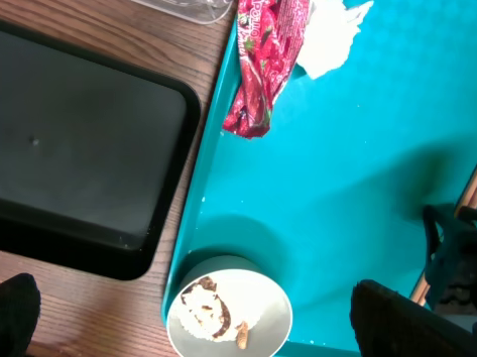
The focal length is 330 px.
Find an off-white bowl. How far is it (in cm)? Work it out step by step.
Location: (228, 269)
Edges: (170, 306), (290, 306)
Apparent span = 290 - 170 = 120 px
Physical span ~ 11.9 cm
Depth = focal length * physical span / apparent span = 330 * 11.9 / 120 = 32.7 cm
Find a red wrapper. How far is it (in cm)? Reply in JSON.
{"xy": [272, 13], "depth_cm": 25.4}
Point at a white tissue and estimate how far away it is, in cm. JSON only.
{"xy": [331, 32], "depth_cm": 25.5}
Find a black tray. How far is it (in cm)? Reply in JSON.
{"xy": [32, 133], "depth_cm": 29.5}
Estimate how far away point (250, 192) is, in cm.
32.5
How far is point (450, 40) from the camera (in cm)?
29.4
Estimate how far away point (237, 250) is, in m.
0.344
